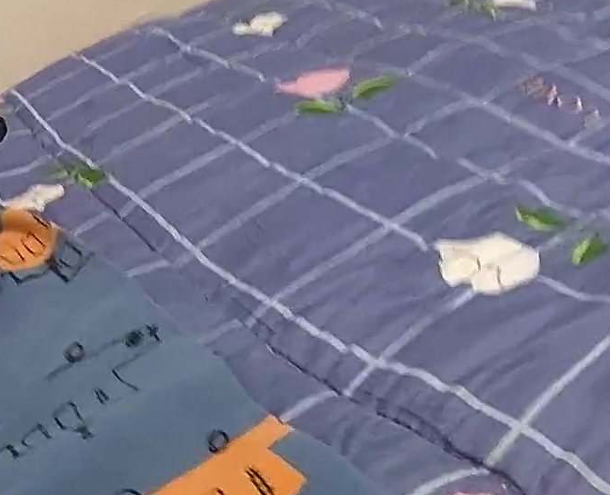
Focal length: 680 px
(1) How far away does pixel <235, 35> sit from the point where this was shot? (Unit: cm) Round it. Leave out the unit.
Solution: 56
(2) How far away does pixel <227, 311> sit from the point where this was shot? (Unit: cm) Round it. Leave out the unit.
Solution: 29
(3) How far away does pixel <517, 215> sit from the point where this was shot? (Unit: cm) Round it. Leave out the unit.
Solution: 31
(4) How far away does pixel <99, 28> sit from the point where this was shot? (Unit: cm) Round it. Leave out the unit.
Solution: 138
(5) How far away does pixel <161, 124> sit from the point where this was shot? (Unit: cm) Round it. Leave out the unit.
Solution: 44
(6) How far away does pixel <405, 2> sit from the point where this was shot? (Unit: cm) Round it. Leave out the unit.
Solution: 58
